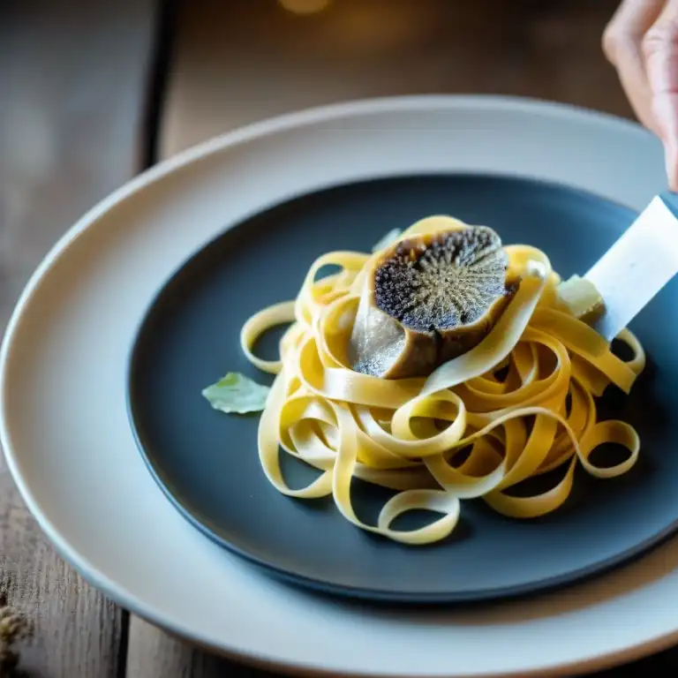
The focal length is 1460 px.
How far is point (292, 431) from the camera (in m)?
0.455
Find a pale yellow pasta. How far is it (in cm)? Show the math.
Location: (439, 402)
Opposite edges: (267, 399), (629, 390)
Span in pixels = sqrt((629 - 267)**2 + (399 - 390)**2) = 362 px
Actual span ~ 11.1 cm
Depth = focal length * actual span / span in pixels = 1460 * 11.1 / 362 = 44.8 cm
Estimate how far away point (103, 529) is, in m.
0.414
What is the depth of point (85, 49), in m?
0.658
